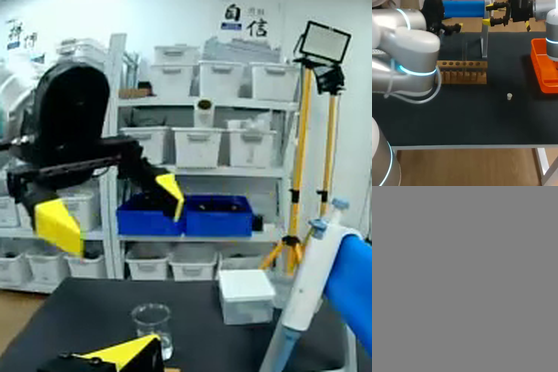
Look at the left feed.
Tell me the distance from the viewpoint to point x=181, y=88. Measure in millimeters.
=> 1932 mm
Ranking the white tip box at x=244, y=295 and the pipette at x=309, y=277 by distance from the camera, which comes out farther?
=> The white tip box
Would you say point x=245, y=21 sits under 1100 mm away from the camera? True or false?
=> False
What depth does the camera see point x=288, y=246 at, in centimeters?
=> 181.0 cm
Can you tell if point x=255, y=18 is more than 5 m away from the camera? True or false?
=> False
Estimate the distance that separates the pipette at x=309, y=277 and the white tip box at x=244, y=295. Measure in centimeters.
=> 31.3 cm
